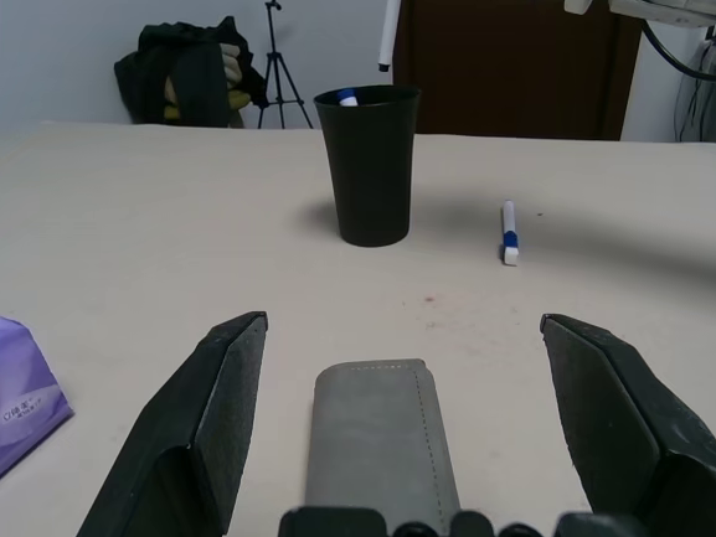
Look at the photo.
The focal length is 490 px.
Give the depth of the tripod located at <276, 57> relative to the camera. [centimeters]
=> 232.1
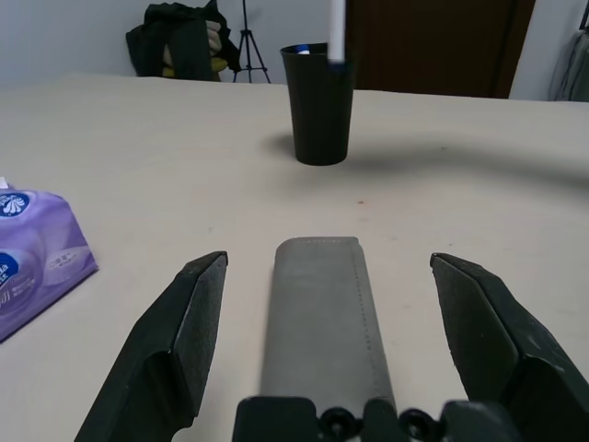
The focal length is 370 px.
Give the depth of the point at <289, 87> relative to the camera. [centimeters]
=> 37.1
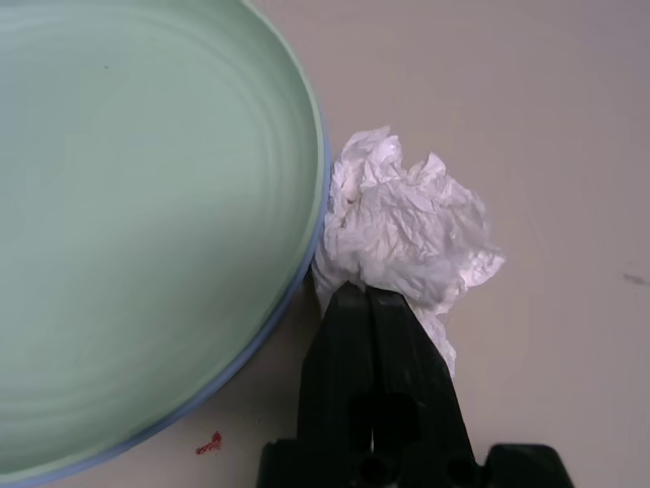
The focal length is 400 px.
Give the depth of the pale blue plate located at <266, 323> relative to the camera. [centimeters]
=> 13.3
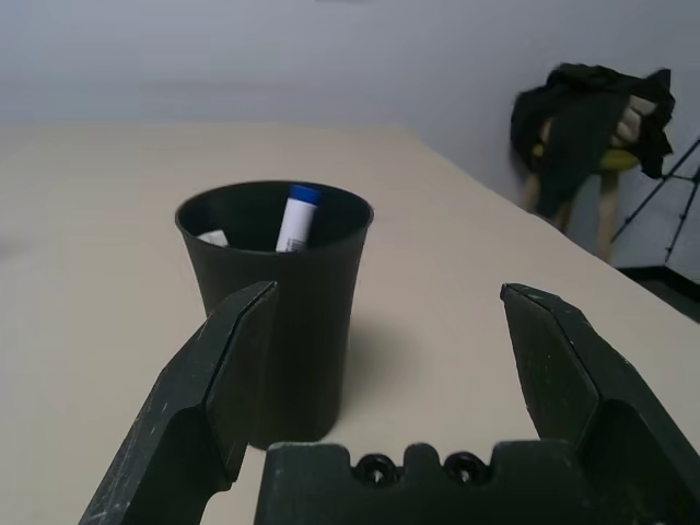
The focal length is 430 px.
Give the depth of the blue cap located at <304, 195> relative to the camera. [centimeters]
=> 22.6
